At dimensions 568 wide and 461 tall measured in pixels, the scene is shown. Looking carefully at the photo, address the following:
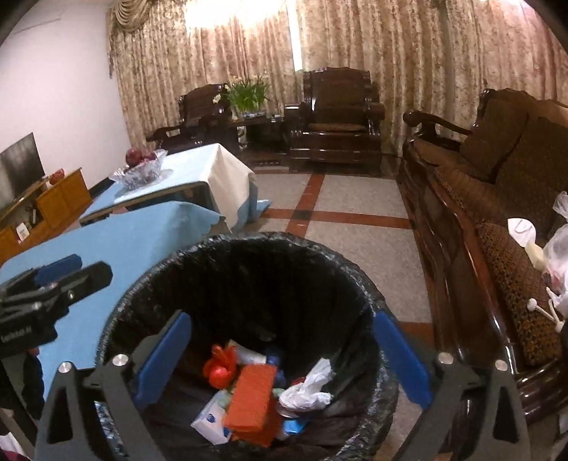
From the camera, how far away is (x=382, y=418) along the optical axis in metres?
0.121

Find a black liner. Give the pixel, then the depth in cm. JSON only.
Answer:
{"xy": [244, 248], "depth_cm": 31.9}

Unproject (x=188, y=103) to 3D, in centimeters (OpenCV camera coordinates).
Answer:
(-121.6, -167.0, 246.5)

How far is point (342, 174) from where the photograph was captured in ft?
6.192

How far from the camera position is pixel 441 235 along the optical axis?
746 millimetres

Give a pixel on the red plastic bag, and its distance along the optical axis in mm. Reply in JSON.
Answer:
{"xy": [218, 368], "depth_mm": 332}

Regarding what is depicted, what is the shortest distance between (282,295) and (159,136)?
2.691 meters

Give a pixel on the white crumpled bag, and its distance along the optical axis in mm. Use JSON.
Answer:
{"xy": [308, 391], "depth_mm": 259}

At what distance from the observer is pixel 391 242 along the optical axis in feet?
3.611

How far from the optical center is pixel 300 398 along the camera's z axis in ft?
0.816

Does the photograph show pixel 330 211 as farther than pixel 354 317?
Yes

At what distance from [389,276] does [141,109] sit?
402.4 cm

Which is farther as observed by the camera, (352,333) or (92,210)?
(92,210)

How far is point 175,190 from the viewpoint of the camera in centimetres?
67.1

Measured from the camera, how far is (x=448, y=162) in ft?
3.380

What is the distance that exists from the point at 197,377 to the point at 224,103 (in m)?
2.821

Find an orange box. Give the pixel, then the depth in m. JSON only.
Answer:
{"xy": [252, 399], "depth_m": 0.274}

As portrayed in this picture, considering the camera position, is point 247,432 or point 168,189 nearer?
point 247,432

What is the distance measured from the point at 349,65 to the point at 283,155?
1311mm

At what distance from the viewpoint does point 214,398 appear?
306 millimetres

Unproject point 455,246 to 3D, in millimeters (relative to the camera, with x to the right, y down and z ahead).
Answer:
(574, 44, 613)
